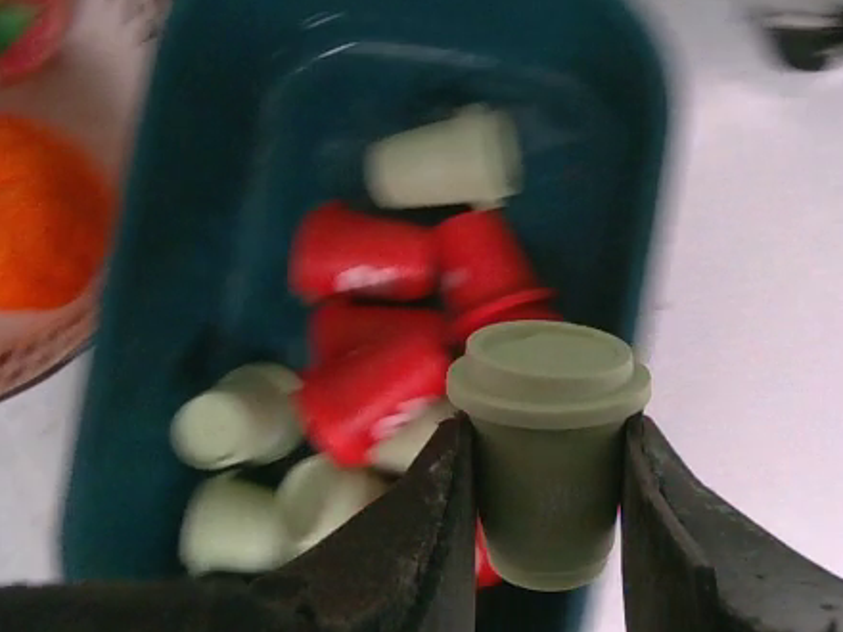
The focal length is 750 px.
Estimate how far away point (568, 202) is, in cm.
27.8
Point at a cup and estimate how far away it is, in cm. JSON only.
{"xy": [546, 389], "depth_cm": 11.7}
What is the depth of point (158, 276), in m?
0.249
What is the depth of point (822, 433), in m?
0.272
